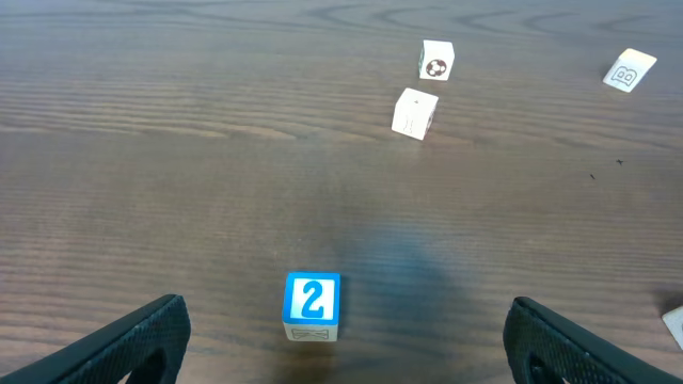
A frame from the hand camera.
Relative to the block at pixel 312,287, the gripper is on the right.
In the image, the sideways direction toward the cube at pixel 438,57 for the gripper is right.
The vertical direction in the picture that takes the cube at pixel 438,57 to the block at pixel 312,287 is down.
